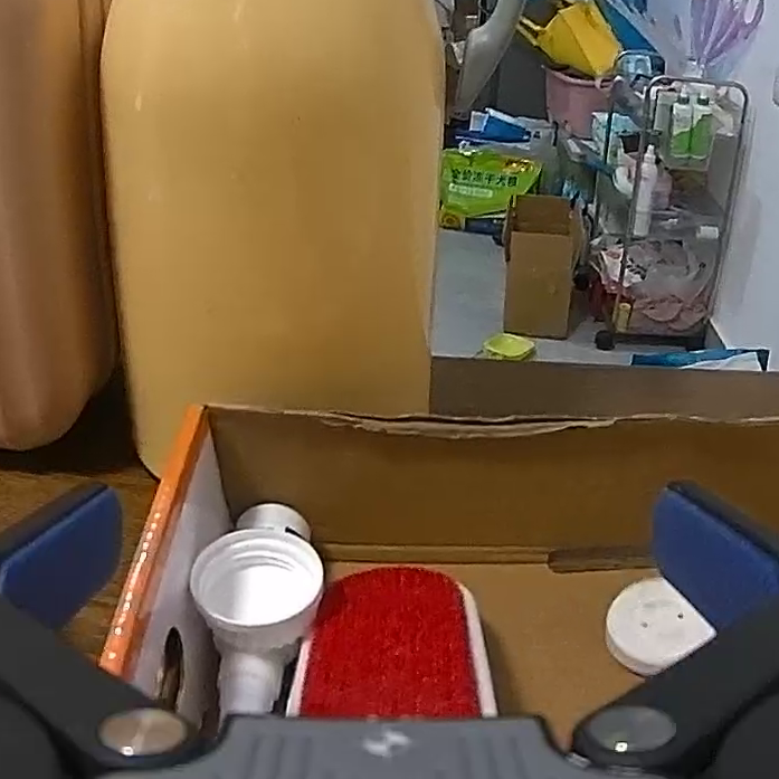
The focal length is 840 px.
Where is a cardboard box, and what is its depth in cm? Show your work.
Position in the image: (540, 227)
Edges: (506, 266), (574, 267)
Size in pixels = √((574 - 506)² + (267 - 266)²) = 68 px
Real size ≈ 17.0 cm
Depth = focal length · real size / size in pixels = 840 · 17.0 / 68 = 210.0 cm
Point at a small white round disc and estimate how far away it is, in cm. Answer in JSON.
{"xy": [652, 625], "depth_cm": 27.2}
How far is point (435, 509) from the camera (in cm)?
30.7
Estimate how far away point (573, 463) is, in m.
0.30
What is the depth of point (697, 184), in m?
1.87
